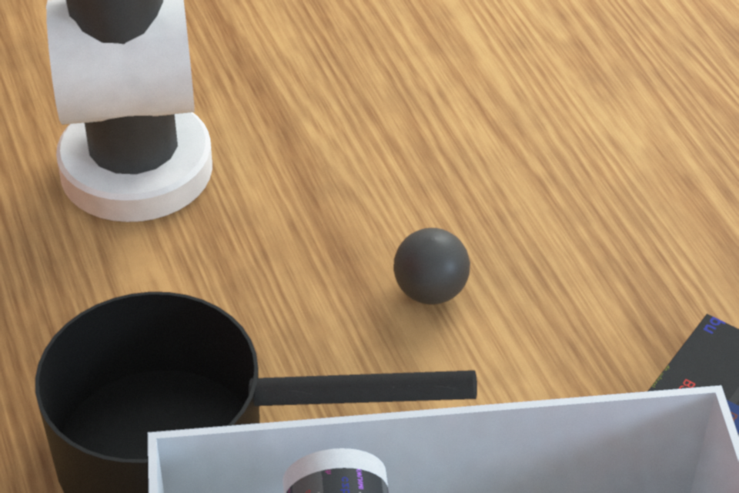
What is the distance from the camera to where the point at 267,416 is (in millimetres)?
1331

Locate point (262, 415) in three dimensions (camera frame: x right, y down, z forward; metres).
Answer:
(-0.088, 0.139, 1.331)

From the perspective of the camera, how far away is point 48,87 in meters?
1.622

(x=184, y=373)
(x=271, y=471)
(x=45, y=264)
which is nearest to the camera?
(x=271, y=471)

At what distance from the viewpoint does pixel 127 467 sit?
1.184 m

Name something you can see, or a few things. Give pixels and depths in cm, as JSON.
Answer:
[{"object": "pot", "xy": [177, 385], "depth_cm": 134.8}]

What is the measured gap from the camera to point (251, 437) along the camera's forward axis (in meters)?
1.111

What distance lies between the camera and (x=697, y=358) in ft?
4.365

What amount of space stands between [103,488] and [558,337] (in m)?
0.417

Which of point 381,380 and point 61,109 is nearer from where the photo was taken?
point 381,380

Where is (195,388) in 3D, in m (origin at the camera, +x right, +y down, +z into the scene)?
(-0.145, 0.118, 1.346)

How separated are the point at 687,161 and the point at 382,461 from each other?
55.1 centimetres

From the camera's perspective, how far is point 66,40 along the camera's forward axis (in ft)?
4.528

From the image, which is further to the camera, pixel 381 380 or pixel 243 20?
pixel 243 20

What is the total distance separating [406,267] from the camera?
138.1cm

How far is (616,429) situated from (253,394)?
0.900ft

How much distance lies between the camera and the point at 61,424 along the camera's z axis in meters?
1.307

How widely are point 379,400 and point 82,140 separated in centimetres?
45.9
